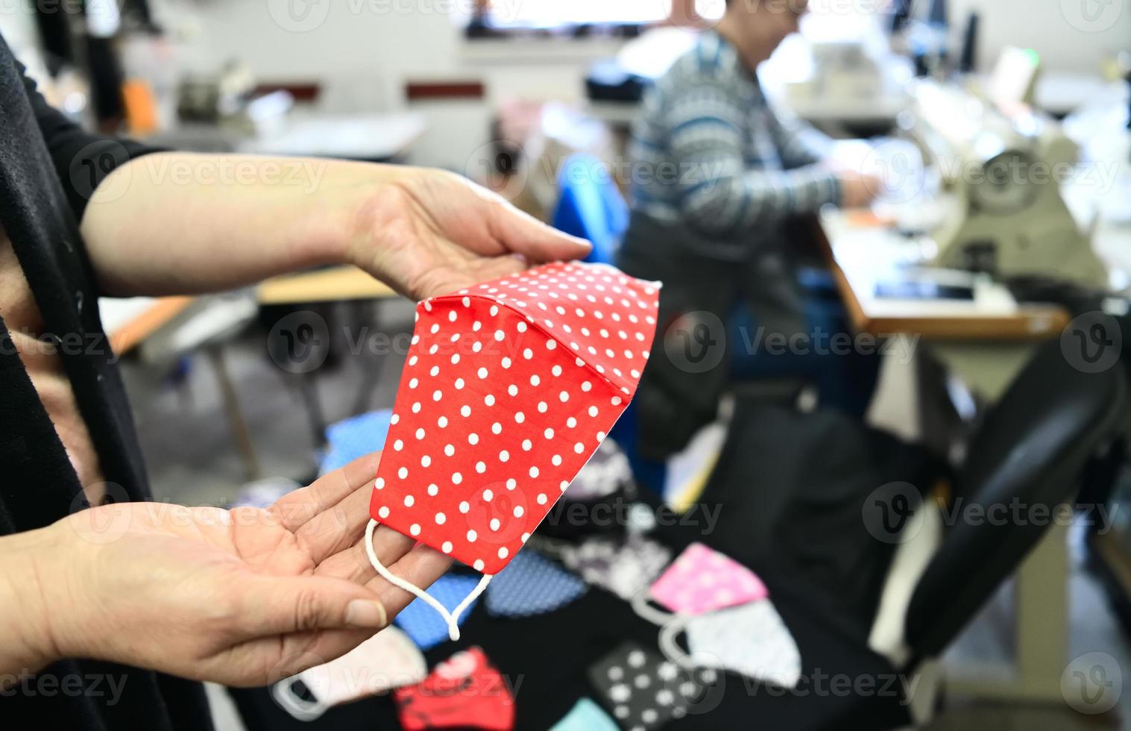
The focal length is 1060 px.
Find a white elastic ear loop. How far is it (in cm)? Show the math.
Pixel: (421, 592)
Opposite edges: (365, 547), (463, 612)
Apparent size = sqrt((463 - 365)^2 + (612 - 547)^2) = 118 px
True size: about 5.1 cm
Depth = focal length * true size / apparent size = 1060 * 5.1 / 118 = 45.8 cm
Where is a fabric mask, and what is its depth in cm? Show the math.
Pixel: (505, 409)
Opposite edges: (386, 579), (606, 267)
Apparent size = sqrt((606 - 386)^2 + (579 - 267)^2) = 382 px
True size: about 18.2 cm
Depth = focal length * true size / apparent size = 1060 * 18.2 / 382 = 50.5 cm
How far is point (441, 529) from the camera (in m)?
0.476
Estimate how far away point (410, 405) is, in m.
0.505
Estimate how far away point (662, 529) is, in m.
0.710
